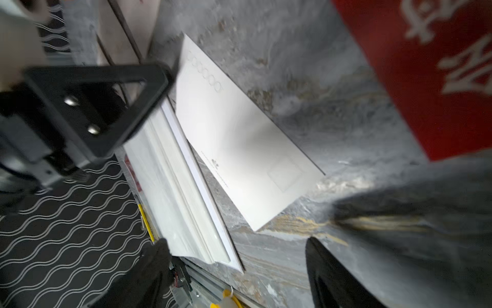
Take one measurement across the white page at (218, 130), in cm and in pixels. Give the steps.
Actual size ≈ 14.6 cm
Opposite edges: (176, 88), (290, 203)
Size in the image = sqrt((290 - 176)^2 + (203 - 88)^2) = 162 px
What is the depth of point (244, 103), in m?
0.12
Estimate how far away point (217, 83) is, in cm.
13.3
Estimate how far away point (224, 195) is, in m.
0.18
